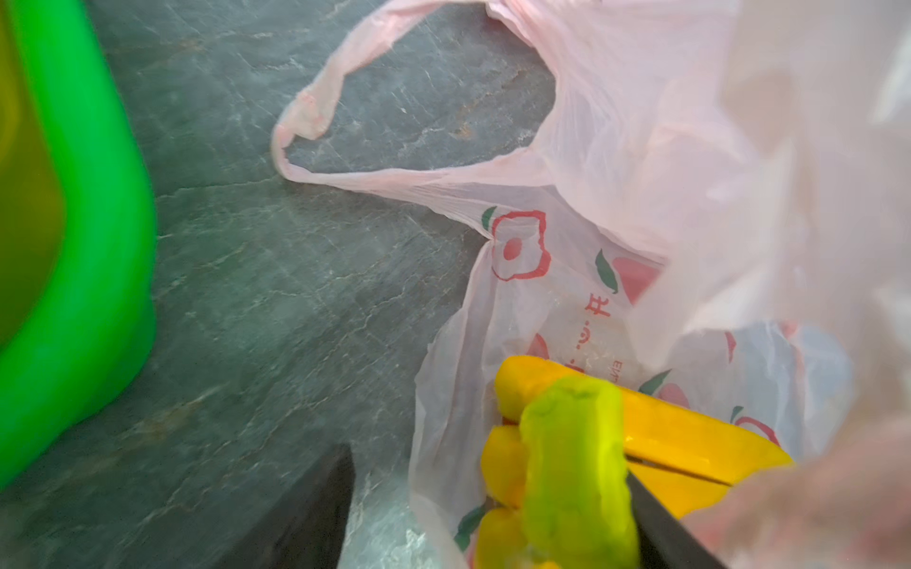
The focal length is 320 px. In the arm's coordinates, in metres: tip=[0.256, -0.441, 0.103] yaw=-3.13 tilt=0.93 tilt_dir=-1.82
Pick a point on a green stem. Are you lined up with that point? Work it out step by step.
Green stem: at (572, 454)
Spot straight below the gripper: (406, 448)
Offset right in the image ≈ 0.014 m
Offset up in the image ≈ 0.003 m
Image right, in the arm's axes = (cos(yaw), sin(yaw)) = (cos(-3.13), sin(-3.13)) = (-1.000, -0.012)
Image up, in the arm's axes = (-sin(yaw), cos(yaw)) = (0.012, -1.000)
Move = offset right × image right + offset up × image up = 0.014 × (-1.000, -0.012) + 0.003 × (0.012, -1.000) = (-0.014, -0.003) m
Goal = tip + move = (0.256, -0.441) + (-0.014, -0.003) = (0.242, -0.444) m
Length of the move = √((-0.014)² + (-0.003)²) = 0.014 m
Lined up (within 0.02 m)? 0.014 < 0.02, so yes
